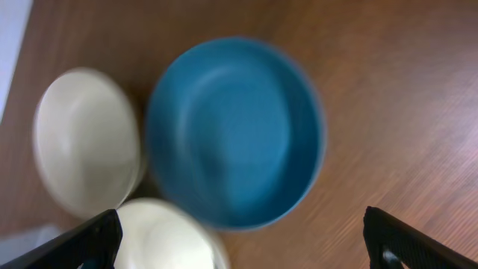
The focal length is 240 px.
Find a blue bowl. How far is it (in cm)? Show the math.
Location: (236, 123)
Edge pixels: (158, 82), (312, 184)
Apparent size = √((312 - 158)² + (184 - 82)²) = 185 px
Real size ≈ 20.7 cm
Depth = focal length · real size / apparent size = 240 · 20.7 / 185 = 26.9 cm
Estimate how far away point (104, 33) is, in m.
0.36
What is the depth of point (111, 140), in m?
0.37
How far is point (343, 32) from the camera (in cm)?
25.1
